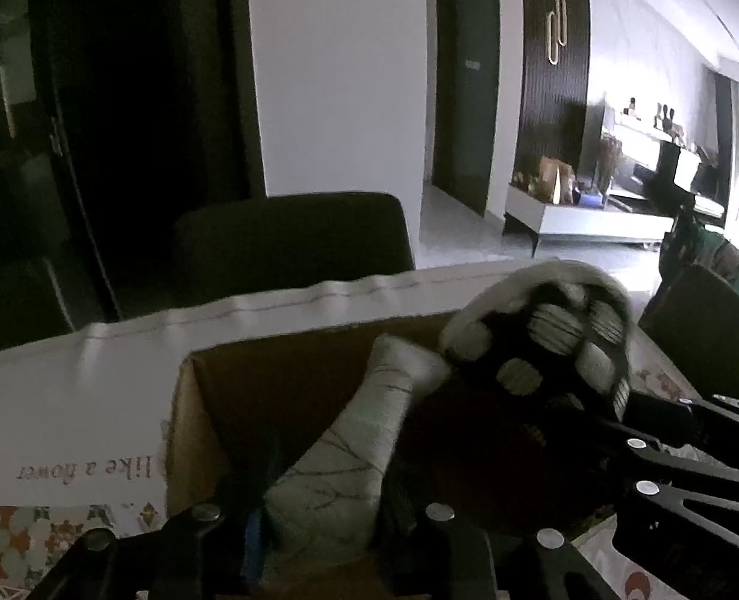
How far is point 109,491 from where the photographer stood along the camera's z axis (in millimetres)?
240

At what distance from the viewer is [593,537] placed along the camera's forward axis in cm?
22.9

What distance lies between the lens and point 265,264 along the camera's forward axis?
522mm

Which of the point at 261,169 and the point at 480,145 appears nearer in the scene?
the point at 261,169

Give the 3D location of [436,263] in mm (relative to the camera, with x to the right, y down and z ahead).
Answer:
(403, -223, 2188)

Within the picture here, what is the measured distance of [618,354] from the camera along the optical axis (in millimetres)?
123

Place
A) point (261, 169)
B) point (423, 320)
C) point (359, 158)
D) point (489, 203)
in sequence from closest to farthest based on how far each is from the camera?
1. point (423, 320)
2. point (261, 169)
3. point (359, 158)
4. point (489, 203)

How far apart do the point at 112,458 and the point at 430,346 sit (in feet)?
1.02

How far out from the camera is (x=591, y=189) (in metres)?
2.37

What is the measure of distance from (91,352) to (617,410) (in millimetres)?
544

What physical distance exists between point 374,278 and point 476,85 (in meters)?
2.88

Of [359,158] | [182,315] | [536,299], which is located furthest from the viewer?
[359,158]

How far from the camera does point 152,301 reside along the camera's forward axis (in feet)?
4.73

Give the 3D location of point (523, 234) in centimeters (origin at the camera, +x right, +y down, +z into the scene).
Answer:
(109.6, -48.7, 246.2)

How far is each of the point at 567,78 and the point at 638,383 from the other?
8.675ft

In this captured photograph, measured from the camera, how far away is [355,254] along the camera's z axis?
0.55 m

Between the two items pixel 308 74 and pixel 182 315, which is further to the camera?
pixel 308 74

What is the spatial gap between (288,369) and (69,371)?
1.233ft

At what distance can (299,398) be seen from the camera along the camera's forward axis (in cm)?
22.2

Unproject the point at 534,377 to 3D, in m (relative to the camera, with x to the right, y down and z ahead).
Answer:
(0.063, 0.027, 0.128)

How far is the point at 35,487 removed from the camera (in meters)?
0.22

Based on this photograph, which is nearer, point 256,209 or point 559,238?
point 256,209

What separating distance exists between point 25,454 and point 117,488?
151mm
